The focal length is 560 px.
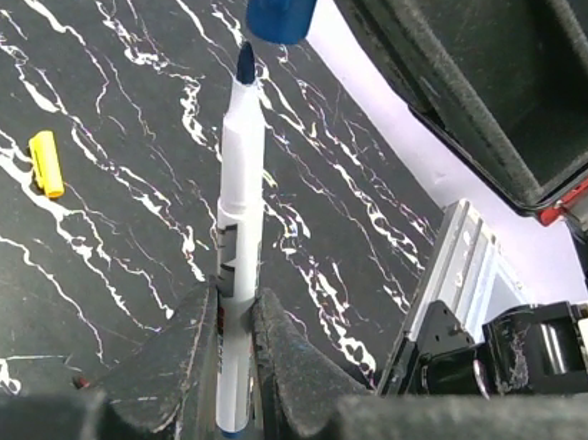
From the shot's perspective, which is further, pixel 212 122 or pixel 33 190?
pixel 212 122

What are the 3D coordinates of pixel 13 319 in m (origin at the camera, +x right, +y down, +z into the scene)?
(-0.150, 0.053, 0.288)

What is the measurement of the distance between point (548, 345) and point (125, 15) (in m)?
0.41

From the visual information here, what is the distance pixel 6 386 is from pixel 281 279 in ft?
0.74

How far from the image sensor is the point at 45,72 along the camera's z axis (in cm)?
36.8

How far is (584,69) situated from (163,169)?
33.4 centimetres

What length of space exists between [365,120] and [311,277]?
0.811ft

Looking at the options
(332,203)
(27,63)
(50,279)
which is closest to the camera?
(50,279)

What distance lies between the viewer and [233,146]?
0.356 feet

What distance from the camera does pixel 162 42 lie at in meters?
0.47

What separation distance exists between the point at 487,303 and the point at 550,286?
0.444 feet

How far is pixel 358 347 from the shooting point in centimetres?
47.7

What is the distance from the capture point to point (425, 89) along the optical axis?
0.362ft

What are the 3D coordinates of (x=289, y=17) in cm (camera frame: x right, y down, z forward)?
(-0.1, -3.1, 8.8)

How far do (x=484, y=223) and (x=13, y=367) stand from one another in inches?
23.83

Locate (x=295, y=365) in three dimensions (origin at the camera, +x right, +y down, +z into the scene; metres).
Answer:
(0.000, 0.024, 0.094)

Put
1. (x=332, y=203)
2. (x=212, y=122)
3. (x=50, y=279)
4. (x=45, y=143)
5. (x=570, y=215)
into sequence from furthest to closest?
(x=332, y=203)
(x=212, y=122)
(x=45, y=143)
(x=50, y=279)
(x=570, y=215)

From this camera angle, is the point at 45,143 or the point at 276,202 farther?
the point at 276,202

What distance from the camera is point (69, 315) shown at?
311mm

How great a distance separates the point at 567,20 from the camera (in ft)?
0.34

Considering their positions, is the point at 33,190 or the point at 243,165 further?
the point at 33,190

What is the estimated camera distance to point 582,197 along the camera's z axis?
12.9 centimetres

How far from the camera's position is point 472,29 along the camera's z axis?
10.1 centimetres
